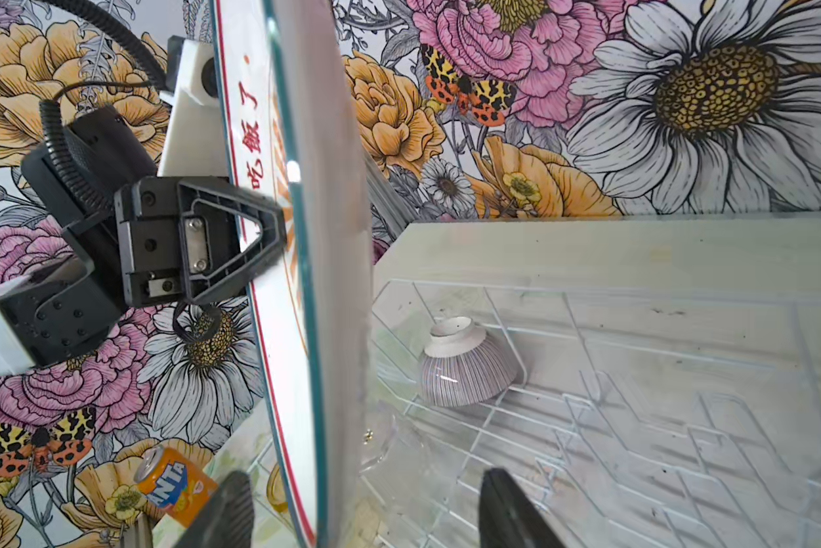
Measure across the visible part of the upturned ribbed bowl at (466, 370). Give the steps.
Actual span ≈ 9.7 cm
Opposite edges: (421, 365), (514, 356)
Span in pixels = √((514 - 421)² + (365 - 356)²) = 93 px
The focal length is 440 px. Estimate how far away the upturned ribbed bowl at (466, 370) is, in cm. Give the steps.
Distance from the camera = focal length · actual span / span in pixels = 440 · 9.7 / 93 = 45.9 cm
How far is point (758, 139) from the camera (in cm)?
41.8
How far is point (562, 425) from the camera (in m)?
0.410
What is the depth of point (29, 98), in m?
0.687
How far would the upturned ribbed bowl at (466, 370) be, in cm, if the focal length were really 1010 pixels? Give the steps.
Distance from the camera = focal length · actual span / span in pixels = 1010 · 9.7 / 93 = 105.3 cm
